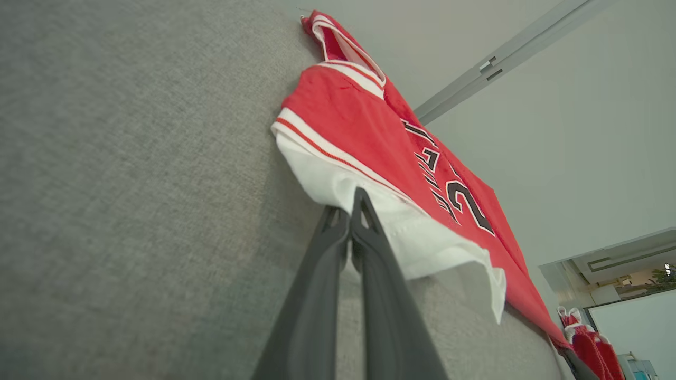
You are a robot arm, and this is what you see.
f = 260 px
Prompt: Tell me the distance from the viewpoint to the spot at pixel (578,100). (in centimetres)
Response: Roughly 55.9 centimetres from the viewpoint.

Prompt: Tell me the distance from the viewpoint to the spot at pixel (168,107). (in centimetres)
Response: Roughly 10.5 centimetres from the viewpoint.

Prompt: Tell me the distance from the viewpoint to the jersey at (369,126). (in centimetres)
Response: Roughly 17.8 centimetres from the viewpoint.

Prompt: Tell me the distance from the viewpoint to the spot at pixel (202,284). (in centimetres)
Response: Roughly 8.5 centimetres from the viewpoint.

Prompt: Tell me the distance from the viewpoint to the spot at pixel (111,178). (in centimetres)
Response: Roughly 8.1 centimetres from the viewpoint.

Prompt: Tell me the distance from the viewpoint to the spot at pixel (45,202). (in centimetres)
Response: Roughly 6.8 centimetres from the viewpoint.

